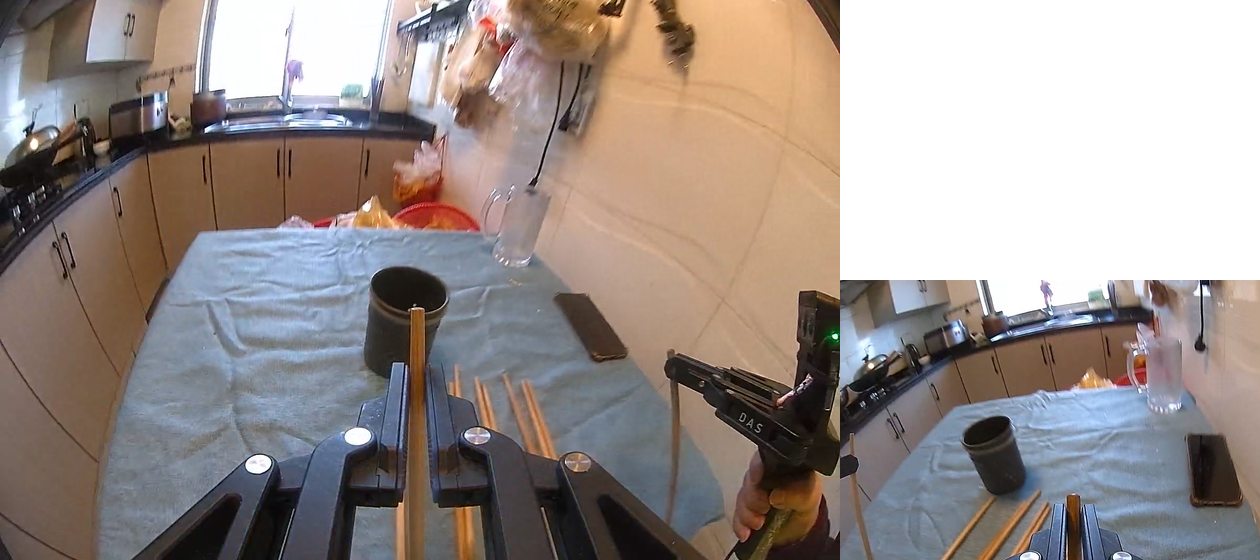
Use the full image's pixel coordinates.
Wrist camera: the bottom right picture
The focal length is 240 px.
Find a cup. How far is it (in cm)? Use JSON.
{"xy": [996, 464], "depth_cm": 33.3}
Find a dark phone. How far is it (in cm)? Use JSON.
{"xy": [1212, 470], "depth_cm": 31.6}
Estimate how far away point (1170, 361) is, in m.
0.43
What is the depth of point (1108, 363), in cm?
147.7
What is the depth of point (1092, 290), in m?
1.67
